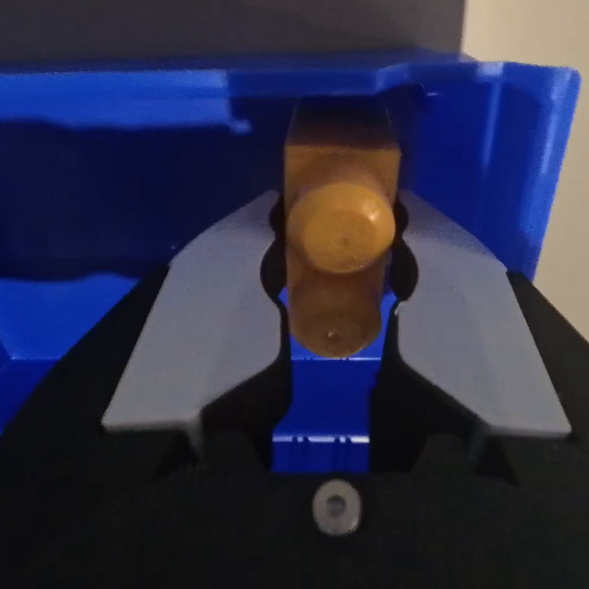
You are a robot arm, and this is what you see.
Prompt: From this vantage point, how far off is the block @ (x=340, y=234)?
Response: Approx. 94 millimetres

Prompt: Let me know the depth of the spot at (x=569, y=40).
Response: Approx. 134 millimetres

Prompt: Let me know the depth of the spot at (x=134, y=293).
Response: Approx. 91 millimetres

Prompt: distance from camera to the spot at (x=410, y=422)?
Response: Approx. 76 millimetres

Prompt: Distance from camera to the spot at (x=55, y=311) minus distance to the spot at (x=459, y=426): what is it?
Response: Approx. 206 millimetres

Prompt: Compute the depth of the spot at (x=253, y=423) in camera coordinates.
Response: Approx. 77 millimetres

Prompt: Measure the straight-line distance from the spot at (x=134, y=293) to the spot at (x=459, y=426).
Response: Approx. 68 millimetres

Prompt: Please give distance of the spot at (x=410, y=422) from the block @ (x=340, y=234).
Response: Approx. 42 millimetres

